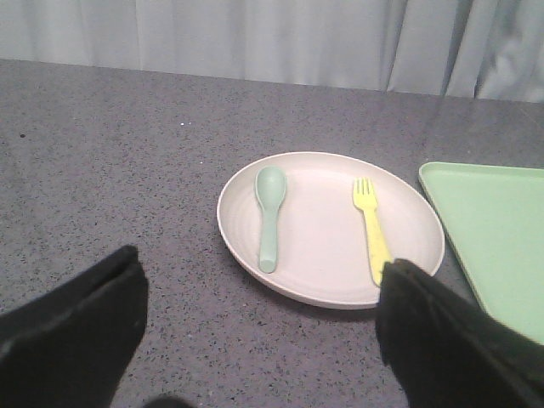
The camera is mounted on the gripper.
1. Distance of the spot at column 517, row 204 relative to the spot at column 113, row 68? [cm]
about 67 cm
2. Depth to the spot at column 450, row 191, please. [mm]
about 515 mm
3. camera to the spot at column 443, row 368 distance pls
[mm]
about 82 mm
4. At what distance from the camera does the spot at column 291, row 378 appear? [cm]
about 31 cm
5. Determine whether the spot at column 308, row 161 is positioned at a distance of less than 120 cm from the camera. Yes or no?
yes
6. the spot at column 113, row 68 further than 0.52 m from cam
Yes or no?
yes
